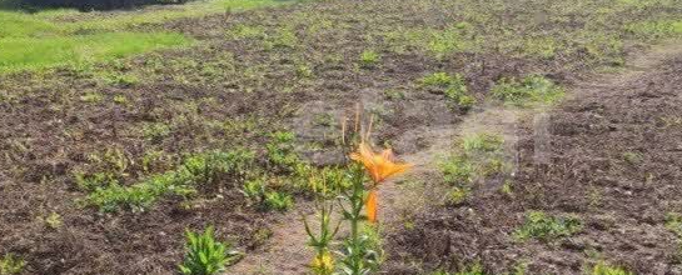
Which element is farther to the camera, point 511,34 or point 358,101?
point 511,34

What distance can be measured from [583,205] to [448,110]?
3123mm

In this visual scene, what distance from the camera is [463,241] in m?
5.19

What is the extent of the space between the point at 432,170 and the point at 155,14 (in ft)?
40.4

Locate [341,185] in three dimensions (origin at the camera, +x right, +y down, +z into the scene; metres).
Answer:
(0.01, 0.29, 5.92)

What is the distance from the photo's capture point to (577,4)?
2010 cm

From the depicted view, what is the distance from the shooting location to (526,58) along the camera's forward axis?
39.5ft

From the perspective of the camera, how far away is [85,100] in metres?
9.18

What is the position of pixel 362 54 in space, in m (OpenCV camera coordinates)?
(0.28, -1.07, 12.23)

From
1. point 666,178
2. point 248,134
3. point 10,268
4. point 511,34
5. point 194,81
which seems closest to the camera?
point 10,268

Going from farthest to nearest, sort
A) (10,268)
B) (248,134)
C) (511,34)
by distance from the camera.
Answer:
1. (511,34)
2. (248,134)
3. (10,268)

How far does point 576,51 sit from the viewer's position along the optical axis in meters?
12.6

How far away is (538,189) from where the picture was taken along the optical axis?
6.12 meters

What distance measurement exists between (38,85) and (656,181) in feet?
20.9

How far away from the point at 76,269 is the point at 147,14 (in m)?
13.7

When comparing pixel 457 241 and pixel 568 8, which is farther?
pixel 568 8

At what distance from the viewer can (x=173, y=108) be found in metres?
8.79

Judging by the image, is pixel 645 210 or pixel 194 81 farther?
pixel 194 81

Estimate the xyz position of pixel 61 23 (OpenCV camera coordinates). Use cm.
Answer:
(-463, -193, 1641)

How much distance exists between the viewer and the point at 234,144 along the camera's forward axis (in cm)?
746

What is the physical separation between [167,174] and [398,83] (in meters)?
4.22

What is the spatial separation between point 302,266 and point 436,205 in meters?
1.30

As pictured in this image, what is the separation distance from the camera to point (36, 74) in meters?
10.7
